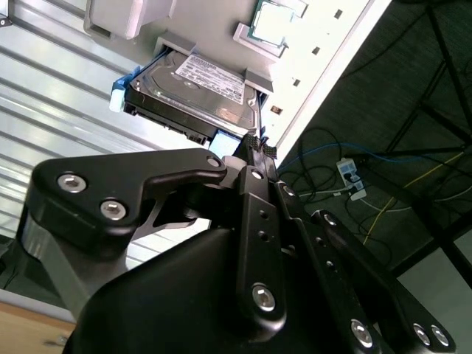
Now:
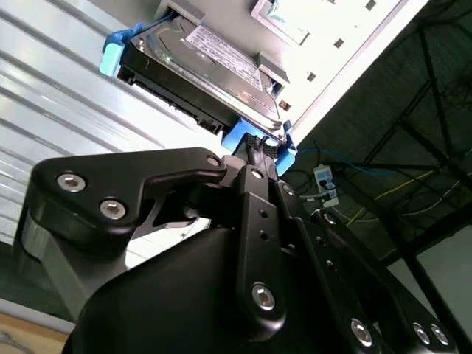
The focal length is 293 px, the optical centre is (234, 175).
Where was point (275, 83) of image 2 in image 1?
[261, 94]
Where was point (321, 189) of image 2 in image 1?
[347, 183]
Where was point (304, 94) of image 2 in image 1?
[293, 98]
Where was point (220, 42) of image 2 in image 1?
[209, 66]
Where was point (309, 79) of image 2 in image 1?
[295, 84]
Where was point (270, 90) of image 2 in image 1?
[253, 101]
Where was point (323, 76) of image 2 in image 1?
[307, 81]
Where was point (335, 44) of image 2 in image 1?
[313, 52]
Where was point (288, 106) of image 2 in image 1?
[280, 110]
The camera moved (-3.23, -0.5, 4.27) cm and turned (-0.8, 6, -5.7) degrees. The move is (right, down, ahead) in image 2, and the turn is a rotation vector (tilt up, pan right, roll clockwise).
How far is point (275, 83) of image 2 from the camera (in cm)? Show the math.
Same point in image 1: (261, 94)
Lens distortion: small
Corrected for the turn = (261, 94) rotated by (0.8, -6, 5.7) degrees = (238, 92)
Parallax in x = 238 − 275 = -37 px
Pixels from centre = 238 − 234 = 4 px
Depth = (focal length × move right − pixels from centre × move ahead) ÷ parallax = (293 × (-3.23) − 4 × 4.27) ÷ (-37) = (-946.39 − 17.08) ÷ (-37) = -963.47 ÷ (-37) = 26.0 cm
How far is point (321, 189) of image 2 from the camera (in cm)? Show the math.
Same point in image 1: (347, 183)
Lens distortion: small
Corrected for the turn = (347, 183) rotated by (0.8, -6, 5.7) degrees = (312, 188)
Parallax in x = 312 − 321 = -9 px, too small to triangulate
Estimated depth ≈ 133.5 cm
